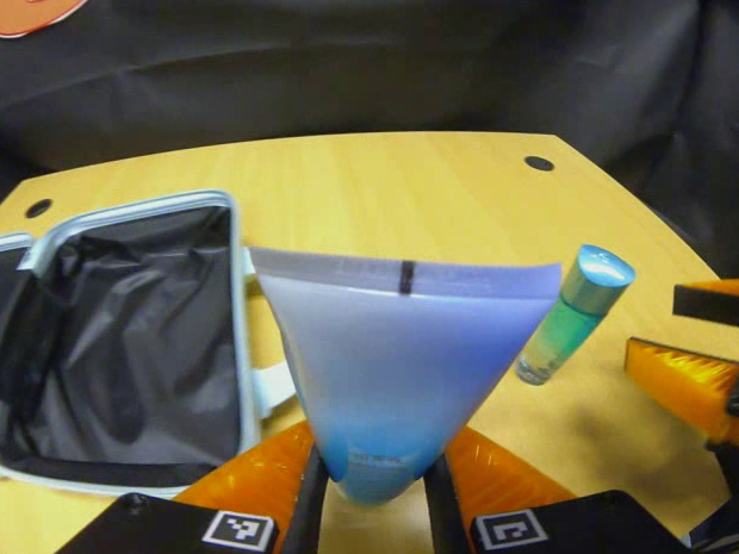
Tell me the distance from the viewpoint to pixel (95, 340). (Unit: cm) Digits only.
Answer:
27
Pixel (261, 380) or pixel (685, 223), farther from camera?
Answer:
pixel (685, 223)
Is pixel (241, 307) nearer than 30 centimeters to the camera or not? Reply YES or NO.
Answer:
YES
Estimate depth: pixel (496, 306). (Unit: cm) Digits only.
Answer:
6
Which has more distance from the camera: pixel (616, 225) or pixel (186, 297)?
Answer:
pixel (616, 225)
